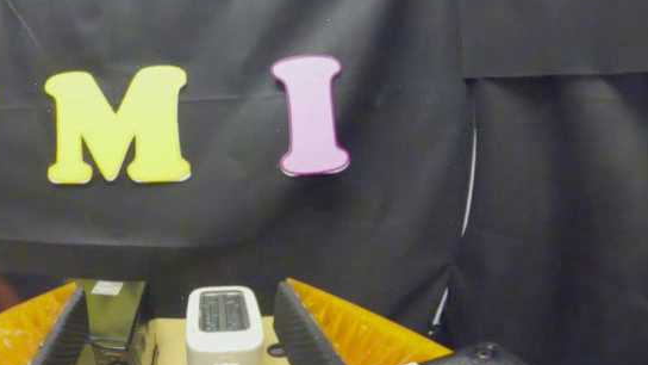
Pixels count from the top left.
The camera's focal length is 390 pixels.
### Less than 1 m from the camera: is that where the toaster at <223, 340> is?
yes

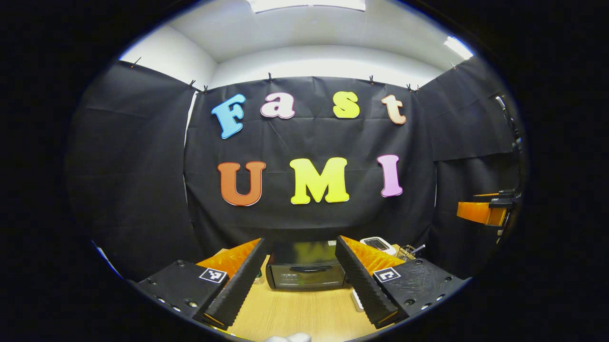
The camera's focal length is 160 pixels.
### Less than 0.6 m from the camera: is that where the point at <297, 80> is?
no

